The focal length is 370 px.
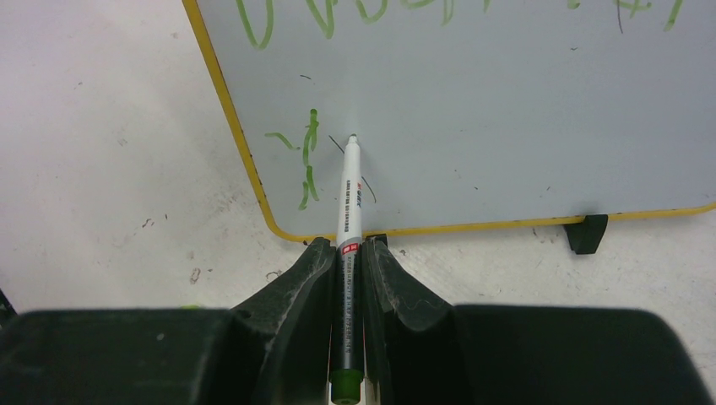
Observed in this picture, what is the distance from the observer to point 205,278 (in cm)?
26.8

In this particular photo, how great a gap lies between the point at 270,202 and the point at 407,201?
0.279 ft

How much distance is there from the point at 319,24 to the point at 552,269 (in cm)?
21.9

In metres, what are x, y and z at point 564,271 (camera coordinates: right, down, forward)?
(0.145, 0.048, 0.252)

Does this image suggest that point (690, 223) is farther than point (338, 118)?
Yes

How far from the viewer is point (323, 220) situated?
0.792 feet

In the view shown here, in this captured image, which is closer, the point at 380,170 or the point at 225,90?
the point at 225,90

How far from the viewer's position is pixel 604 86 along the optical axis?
0.175 meters

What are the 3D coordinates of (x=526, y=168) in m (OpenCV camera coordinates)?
(0.099, -0.020, 0.211)

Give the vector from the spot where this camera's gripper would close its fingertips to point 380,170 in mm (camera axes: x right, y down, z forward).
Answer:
(18, -36, 62)

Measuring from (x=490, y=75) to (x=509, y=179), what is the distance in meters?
0.070

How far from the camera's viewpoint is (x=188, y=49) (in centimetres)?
35.0

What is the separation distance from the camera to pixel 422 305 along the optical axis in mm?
79

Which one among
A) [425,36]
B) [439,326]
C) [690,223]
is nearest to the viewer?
[439,326]

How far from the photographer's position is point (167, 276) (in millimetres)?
270

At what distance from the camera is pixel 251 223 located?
11.07 inches

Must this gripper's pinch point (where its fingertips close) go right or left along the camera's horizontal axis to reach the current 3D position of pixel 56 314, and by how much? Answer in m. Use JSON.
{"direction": "left", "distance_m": 0.023}

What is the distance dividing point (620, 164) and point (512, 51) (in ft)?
0.345

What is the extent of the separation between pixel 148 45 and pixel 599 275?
437mm

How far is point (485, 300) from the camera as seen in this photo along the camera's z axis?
0.817 feet

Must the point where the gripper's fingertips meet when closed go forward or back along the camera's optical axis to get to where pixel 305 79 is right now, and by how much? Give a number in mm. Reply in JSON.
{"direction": "forward", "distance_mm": 23}

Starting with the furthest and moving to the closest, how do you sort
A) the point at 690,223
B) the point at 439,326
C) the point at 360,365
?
1. the point at 690,223
2. the point at 360,365
3. the point at 439,326

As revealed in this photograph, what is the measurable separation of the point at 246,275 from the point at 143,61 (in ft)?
0.791

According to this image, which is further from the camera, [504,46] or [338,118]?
[338,118]

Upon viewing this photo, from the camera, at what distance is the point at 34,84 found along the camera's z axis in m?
0.348

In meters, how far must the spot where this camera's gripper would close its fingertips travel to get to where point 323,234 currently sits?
0.103

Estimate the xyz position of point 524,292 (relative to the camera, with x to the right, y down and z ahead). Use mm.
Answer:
(116, 62, 249)
